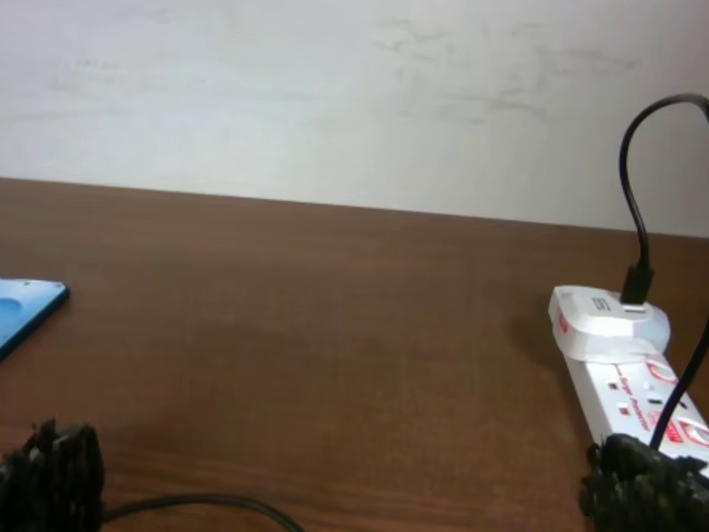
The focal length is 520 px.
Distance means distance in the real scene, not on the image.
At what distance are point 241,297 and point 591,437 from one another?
0.944 feet

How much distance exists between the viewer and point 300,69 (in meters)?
0.565

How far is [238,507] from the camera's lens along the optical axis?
0.888 ft

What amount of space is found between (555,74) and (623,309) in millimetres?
307

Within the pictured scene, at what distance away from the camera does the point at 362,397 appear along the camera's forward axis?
34.6cm

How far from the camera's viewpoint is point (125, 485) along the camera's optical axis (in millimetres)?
278

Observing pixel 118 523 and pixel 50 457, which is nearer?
pixel 50 457

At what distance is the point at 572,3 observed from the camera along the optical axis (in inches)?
20.22

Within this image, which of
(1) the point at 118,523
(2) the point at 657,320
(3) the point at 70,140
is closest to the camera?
(1) the point at 118,523

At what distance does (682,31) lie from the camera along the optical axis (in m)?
0.515

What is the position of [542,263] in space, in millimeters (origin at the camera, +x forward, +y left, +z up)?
(531, -193, 2)

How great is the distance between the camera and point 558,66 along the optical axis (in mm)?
542

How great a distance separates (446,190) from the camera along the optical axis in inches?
24.24

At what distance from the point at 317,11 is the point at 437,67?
138mm

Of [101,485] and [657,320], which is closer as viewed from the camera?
[101,485]

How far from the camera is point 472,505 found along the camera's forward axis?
0.914ft

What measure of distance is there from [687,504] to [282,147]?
0.580 meters

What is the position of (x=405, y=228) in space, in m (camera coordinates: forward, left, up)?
(0.588, -0.058, 0.042)

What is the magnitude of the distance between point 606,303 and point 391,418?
6.56 inches

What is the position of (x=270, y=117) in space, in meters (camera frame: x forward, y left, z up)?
(0.592, 0.097, 0.171)

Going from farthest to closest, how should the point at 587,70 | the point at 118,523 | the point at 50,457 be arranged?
the point at 587,70 → the point at 118,523 → the point at 50,457

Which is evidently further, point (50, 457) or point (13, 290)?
point (13, 290)
